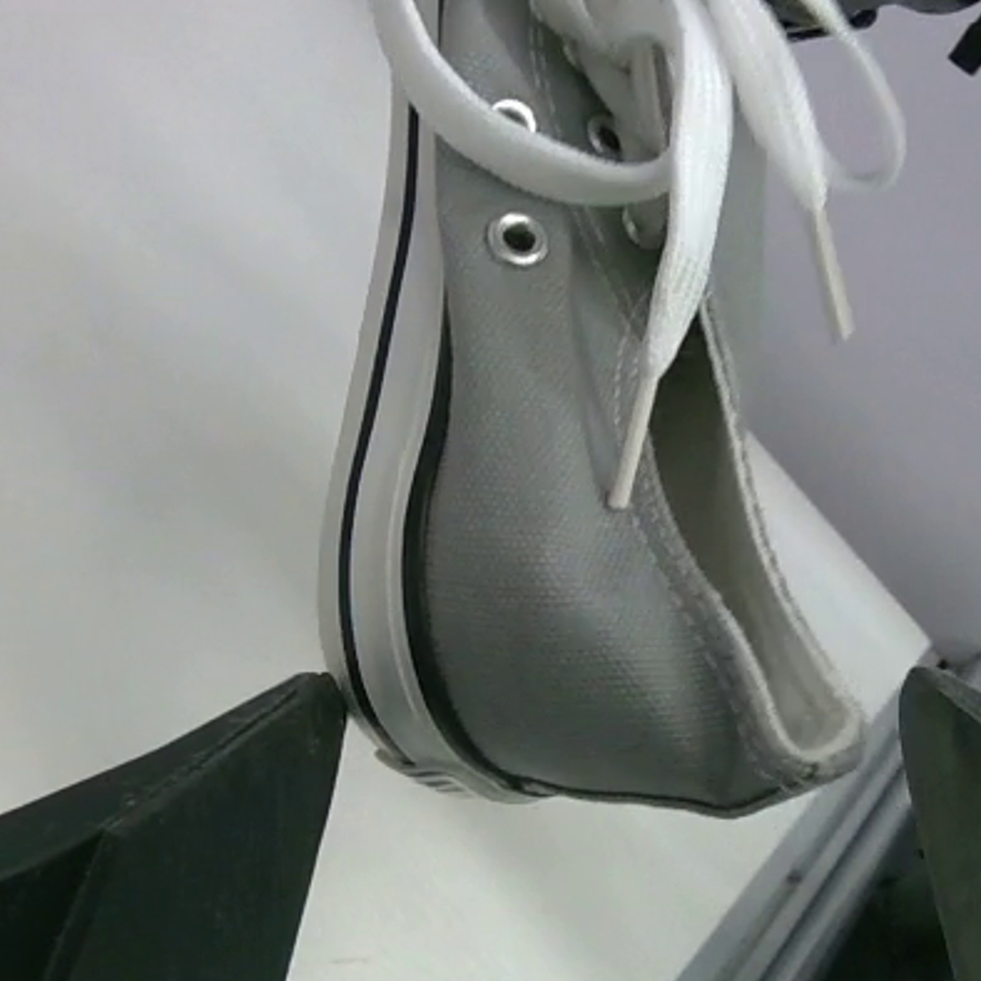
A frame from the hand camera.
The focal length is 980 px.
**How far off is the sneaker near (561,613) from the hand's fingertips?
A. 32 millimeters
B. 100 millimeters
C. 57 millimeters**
A.

